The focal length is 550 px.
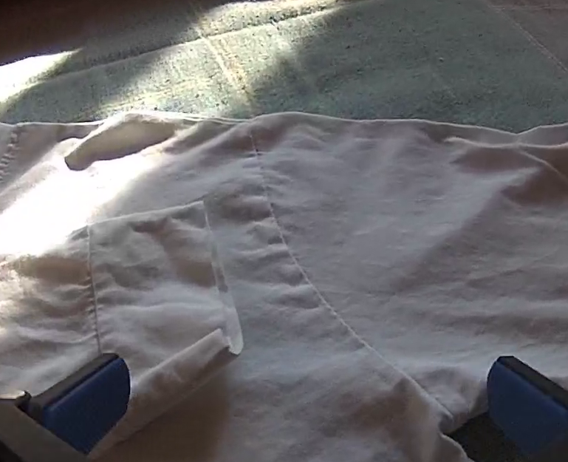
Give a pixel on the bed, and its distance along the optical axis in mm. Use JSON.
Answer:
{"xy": [463, 42], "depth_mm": 318}

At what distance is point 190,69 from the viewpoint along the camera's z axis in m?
0.309

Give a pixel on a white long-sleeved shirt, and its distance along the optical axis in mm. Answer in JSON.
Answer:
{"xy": [389, 248], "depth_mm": 221}

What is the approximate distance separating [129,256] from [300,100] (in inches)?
5.11

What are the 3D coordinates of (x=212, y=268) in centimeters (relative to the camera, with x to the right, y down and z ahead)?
(-2.8, 1.5, 21.7)

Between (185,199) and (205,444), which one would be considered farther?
(185,199)

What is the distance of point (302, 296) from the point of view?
0.687 ft

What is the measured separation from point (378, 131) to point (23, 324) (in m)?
0.184

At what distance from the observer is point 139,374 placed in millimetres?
187

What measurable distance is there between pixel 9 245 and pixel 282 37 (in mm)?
203

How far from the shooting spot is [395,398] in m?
0.177

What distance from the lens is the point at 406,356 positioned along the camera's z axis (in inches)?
7.46

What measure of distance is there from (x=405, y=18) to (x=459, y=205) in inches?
6.47

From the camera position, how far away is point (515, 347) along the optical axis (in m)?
0.192

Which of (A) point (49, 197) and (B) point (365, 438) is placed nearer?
(B) point (365, 438)

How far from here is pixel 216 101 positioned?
11.45 inches

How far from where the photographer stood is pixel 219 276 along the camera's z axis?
0.705ft

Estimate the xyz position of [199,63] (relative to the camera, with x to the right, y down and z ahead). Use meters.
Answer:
(-0.050, -0.098, 0.312)
